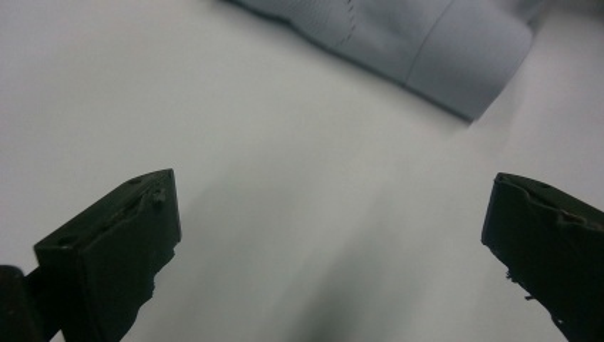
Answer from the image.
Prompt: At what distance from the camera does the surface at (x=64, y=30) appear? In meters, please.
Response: Close to 0.246 m.

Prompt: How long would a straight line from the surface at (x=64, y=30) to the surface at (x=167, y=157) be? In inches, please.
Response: approx 6.3 in

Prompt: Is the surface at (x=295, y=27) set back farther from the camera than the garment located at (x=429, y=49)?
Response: Yes.

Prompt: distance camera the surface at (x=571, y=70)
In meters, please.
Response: The surface at (x=571, y=70) sits about 0.243 m away.

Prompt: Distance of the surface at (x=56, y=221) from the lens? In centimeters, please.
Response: 16.6 cm, roughly.

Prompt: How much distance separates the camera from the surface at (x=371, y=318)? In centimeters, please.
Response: Roughly 14.7 cm.

